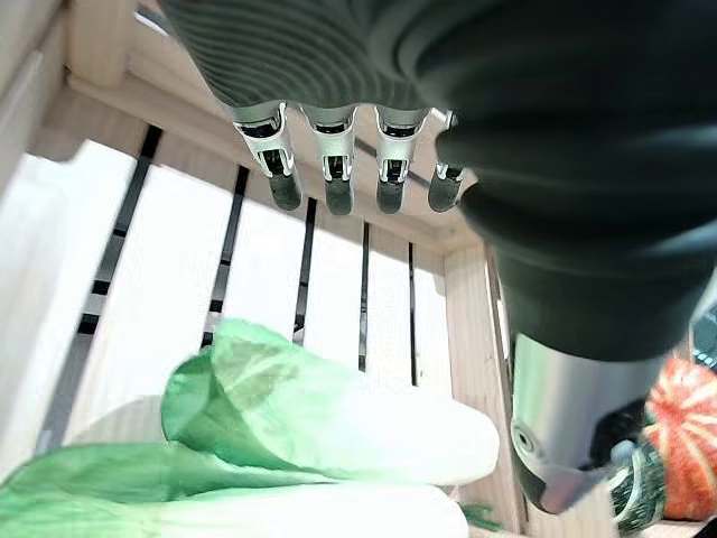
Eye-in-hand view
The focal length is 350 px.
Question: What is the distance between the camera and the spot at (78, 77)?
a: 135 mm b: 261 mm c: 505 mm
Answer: b

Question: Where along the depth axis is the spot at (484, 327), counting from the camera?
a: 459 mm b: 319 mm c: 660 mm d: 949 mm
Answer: a

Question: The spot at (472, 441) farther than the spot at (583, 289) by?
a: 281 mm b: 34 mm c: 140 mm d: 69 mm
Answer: a

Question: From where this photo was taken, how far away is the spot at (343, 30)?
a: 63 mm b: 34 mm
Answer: a

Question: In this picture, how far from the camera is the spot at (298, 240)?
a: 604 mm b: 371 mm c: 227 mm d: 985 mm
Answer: b

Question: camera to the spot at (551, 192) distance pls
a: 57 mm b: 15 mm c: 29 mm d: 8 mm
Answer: a

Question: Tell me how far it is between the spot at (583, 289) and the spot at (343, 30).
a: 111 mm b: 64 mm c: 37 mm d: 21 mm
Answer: b

